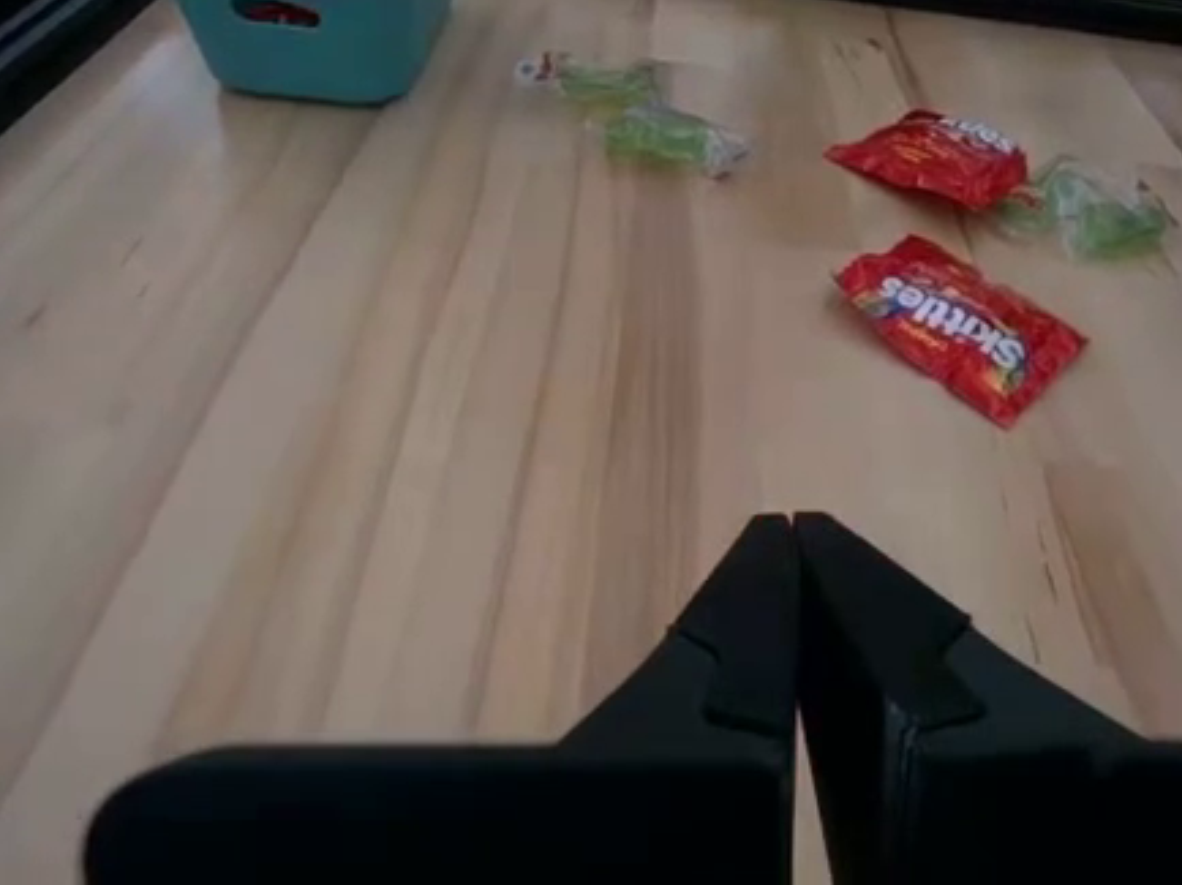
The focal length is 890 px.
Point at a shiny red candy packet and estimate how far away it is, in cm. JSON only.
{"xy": [938, 153], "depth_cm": 38.0}
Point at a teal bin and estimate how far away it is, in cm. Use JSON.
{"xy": [349, 58], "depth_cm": 36.0}
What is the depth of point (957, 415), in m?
0.29
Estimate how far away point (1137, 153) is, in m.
0.45
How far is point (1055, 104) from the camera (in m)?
0.47
